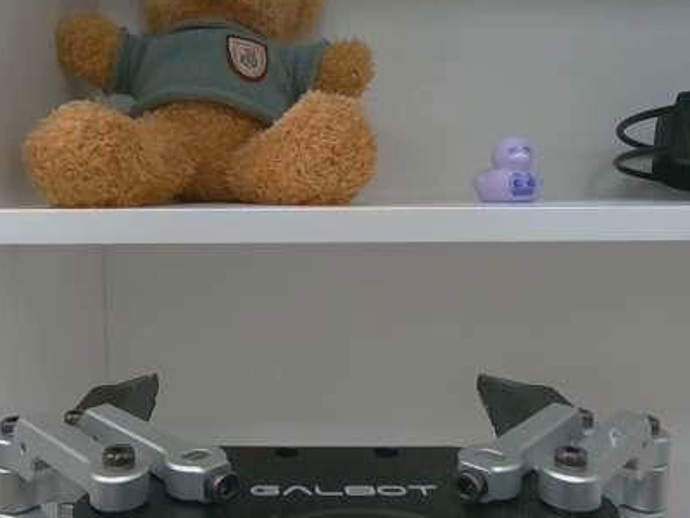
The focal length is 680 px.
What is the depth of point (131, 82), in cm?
48.7
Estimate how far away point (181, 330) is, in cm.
60.1
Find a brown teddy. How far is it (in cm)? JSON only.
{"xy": [247, 114], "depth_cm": 46.1}
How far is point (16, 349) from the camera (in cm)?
40.1
